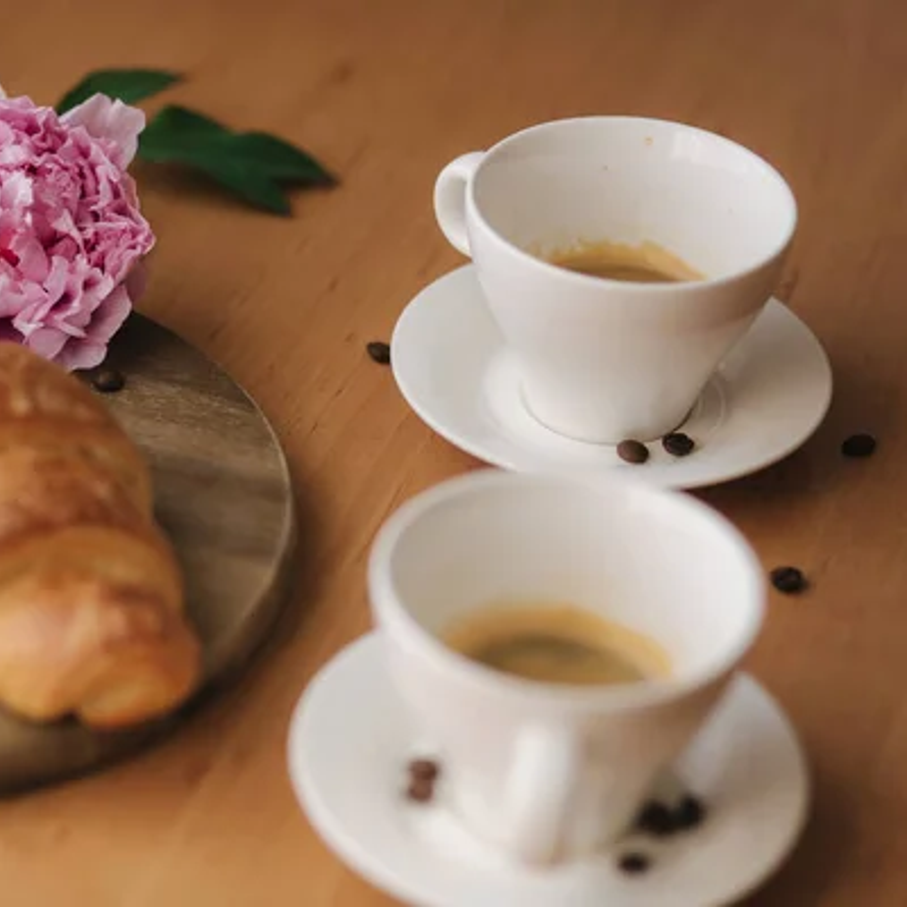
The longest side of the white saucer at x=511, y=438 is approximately 5.1 inches.
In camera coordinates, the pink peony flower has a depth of 33.4 inches.
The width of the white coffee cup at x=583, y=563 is 3.7 inches.
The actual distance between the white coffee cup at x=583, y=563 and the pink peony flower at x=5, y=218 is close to 9.4 inches.
